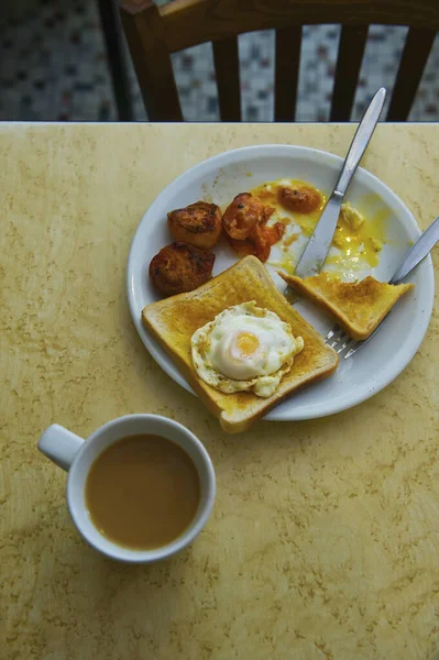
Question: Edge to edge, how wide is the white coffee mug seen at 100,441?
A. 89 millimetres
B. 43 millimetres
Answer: A

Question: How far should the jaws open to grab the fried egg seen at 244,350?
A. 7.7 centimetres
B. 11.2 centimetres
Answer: A

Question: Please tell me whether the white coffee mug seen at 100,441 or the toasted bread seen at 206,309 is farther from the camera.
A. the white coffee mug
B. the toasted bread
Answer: B

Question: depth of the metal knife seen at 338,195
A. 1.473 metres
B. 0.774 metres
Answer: B

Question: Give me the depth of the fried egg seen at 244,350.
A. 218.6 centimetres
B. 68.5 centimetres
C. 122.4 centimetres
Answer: B

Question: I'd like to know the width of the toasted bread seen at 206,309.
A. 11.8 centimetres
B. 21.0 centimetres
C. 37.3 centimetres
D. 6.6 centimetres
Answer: A

